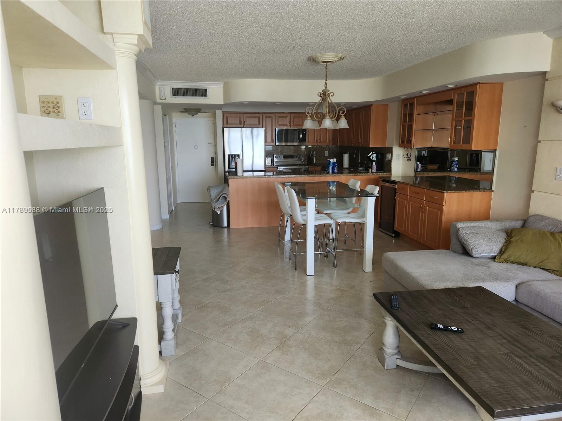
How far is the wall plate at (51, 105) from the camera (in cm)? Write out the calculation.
Edges: (39, 106), (64, 106)
Real span ≈ 12.6 cm
Span in pixels = 64 − 39 = 25 px
Focal length ≈ 370 px
Distance = focal length × real span / span in pixels = 370 × 12.6 / 25 = 186.5 cm
